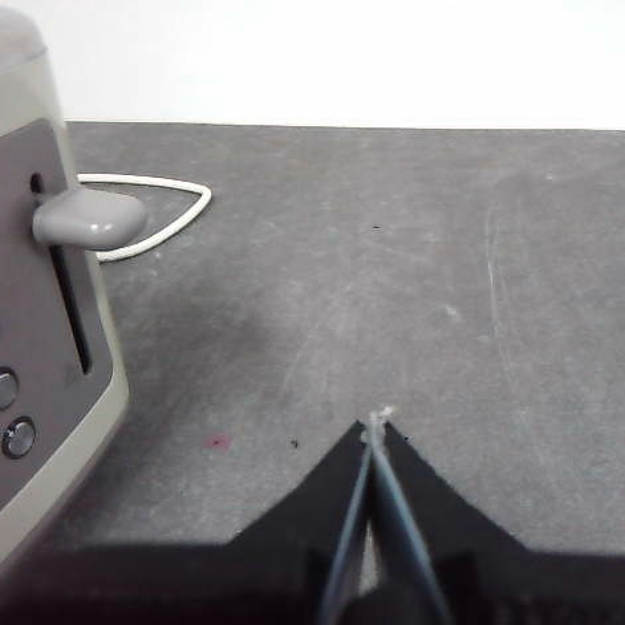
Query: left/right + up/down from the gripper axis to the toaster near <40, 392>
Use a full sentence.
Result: To line the gripper up with the toaster near <40, 392> in its own frame, it should move 11.8cm left and 2.7cm down.
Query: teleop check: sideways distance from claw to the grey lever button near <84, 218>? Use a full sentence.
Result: Measured sideways from the fingers, the position of the grey lever button near <84, 218> is 9.8cm left.
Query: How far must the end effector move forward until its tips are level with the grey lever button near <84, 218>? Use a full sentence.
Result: To be level with the grey lever button near <84, 218>, the gripper must still advance 8.1cm.
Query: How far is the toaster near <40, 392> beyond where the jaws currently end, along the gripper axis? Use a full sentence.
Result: The gripper's remaining advance to be level with the toaster near <40, 392> is 7.0cm.
